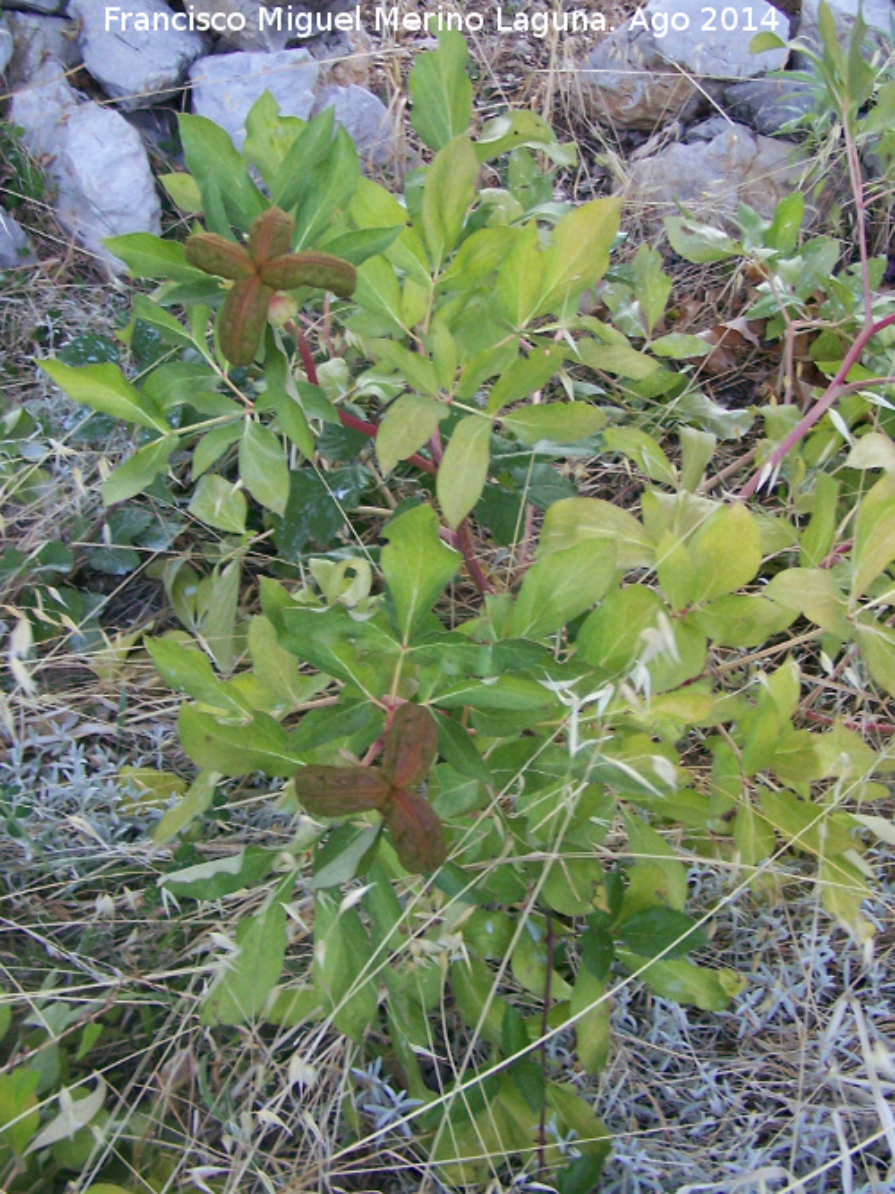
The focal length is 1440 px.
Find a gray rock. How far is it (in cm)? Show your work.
Location: (88, 162)
Edge pixels: (36, 72), (122, 271)
Size in the image = sqrt((122 - 36)^2 + (271 - 72)^2) = 217 px
True size ≈ 16.1 cm
Distance from the camera = focal length * true size / size in the image = 1440 * 16.1 / 217 = 106.8 cm
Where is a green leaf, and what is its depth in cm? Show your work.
Location: (251, 967)
Edge pixels: (222, 1023), (290, 879)
Size in the image = sqrt((290 - 222)^2 + (1023 - 879)^2) = 159 px
True size ≈ 6.5 cm
Distance from the camera = focal length * true size / size in the image = 1440 * 6.5 / 159 = 58.9 cm
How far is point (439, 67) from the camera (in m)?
0.693
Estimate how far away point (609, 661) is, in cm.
61.5
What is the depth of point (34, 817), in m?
0.751
